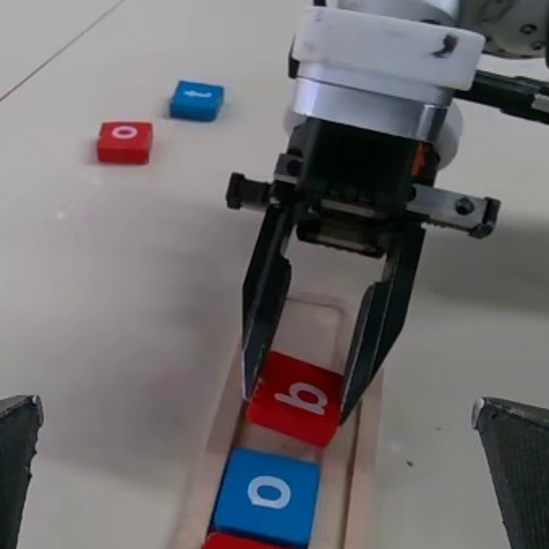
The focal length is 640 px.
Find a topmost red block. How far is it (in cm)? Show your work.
Position in the image: (295, 402)
Endpoints: (258, 385), (339, 413)
Apparent size = √((339 − 258)² + (413 − 385)²) = 86 px
True size ≈ 3.0 cm
Distance = focal length × true size ÷ apparent size = 640 × 3.0 ÷ 86 = 22.3 cm
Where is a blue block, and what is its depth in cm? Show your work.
Position in the image: (268, 491)
Endpoints: (220, 486), (315, 508)
Apparent size = √((315 − 220)² + (508 − 486)²) = 98 px
True size ≈ 3.2 cm
Distance = focal length × true size ÷ apparent size = 640 × 3.2 ÷ 98 = 20.9 cm
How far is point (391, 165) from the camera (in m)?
0.20
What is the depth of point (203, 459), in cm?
22.9
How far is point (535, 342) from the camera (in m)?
0.27
